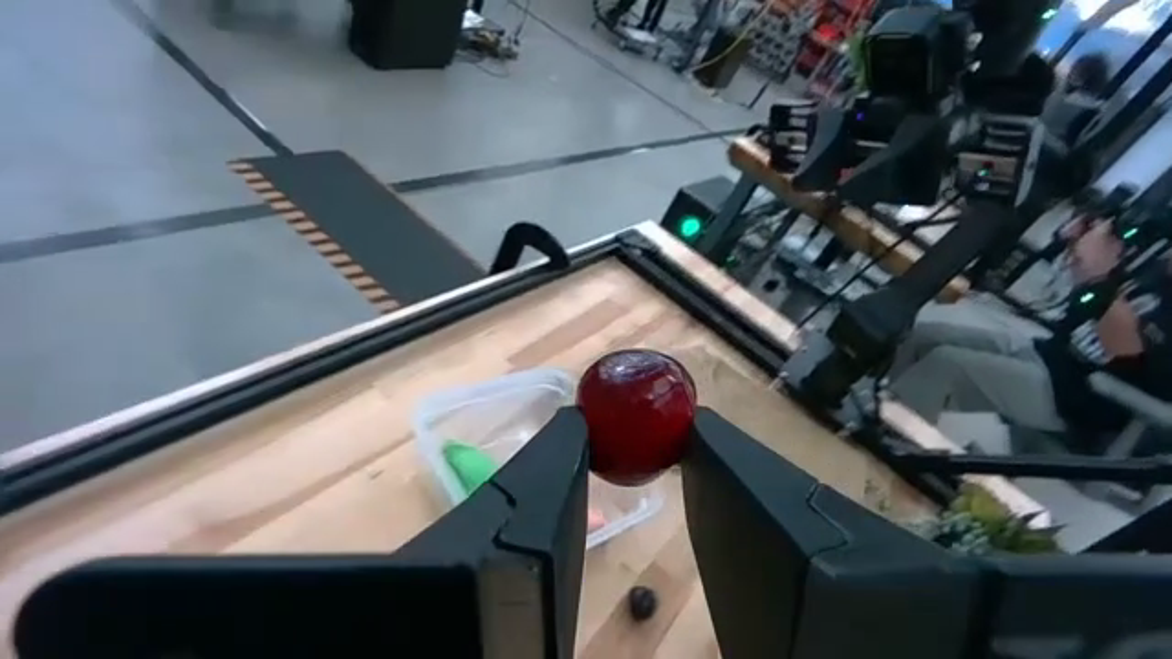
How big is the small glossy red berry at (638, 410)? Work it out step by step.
True span ≈ 2.2 cm
Endpoints: (627, 350), (652, 477)
Apparent span = sqrt((652 - 627)^2 + (477 - 350)^2) = 129 px
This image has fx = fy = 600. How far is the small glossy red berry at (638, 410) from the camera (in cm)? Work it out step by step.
Distance = focal length * true span / apparent span = 600 * 2.2 / 129 = 10.2 cm
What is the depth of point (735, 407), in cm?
74.6
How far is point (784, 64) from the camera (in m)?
5.50
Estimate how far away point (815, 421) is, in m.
0.79
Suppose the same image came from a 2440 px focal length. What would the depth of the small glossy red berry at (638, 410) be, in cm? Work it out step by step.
Distance = focal length * true span / apparent span = 2440 * 2.2 / 129 = 41.6 cm
